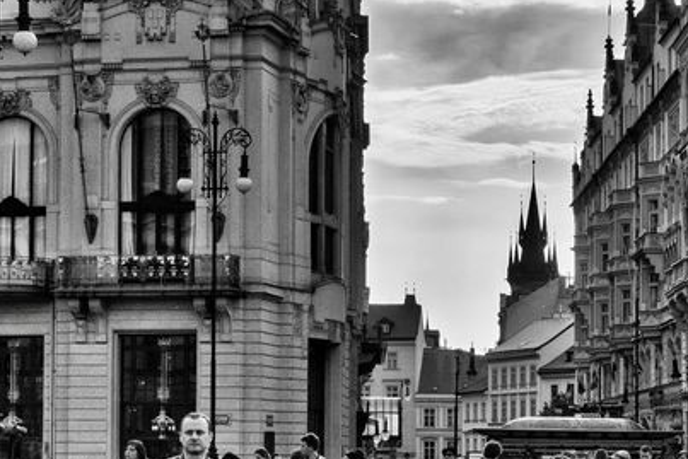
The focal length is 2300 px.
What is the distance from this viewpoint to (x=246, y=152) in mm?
58697

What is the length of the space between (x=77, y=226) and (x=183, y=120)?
13.5ft

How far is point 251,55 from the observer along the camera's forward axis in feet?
204

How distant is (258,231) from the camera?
204 ft

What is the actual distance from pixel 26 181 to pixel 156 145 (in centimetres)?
401

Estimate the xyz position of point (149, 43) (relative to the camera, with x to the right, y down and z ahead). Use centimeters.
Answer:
(-534, -511, 6276)

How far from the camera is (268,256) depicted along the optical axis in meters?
62.7

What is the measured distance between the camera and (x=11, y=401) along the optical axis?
62889 millimetres

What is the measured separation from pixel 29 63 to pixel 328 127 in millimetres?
9630

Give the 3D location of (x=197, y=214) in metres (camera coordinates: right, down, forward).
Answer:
(-3.99, -0.42, 62.26)

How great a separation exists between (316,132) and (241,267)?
677 cm

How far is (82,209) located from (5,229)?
2944 millimetres

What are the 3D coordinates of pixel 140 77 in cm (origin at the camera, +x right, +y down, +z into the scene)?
(-558, -417, 6276)

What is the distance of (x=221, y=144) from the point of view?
61.7 m

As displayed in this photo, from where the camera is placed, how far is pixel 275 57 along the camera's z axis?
6343 centimetres

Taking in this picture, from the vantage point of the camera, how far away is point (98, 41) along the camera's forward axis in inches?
2478

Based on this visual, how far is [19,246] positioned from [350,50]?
1363 centimetres

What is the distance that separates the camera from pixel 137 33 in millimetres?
62890
